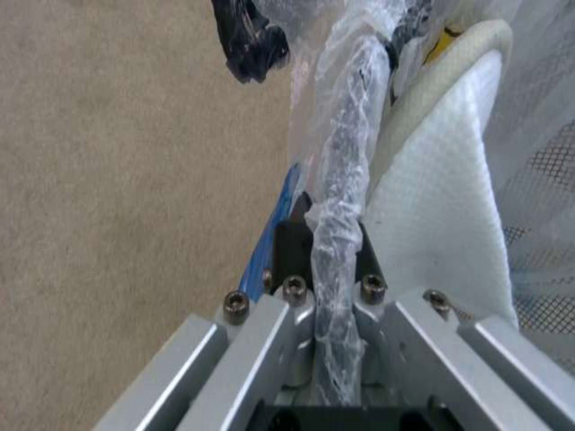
Based on this photo, what's the distance between the surface at (437,238) and the surface at (209,274)?
34.0 centimeters
is the surface at (209,274) closer than 20 centimeters to the camera
(Y/N)
N
which is nearer, the surface at (170,103) or the surface at (541,387)
the surface at (541,387)
What depth does the camera see the surface at (70,182) at?
43.1 centimeters
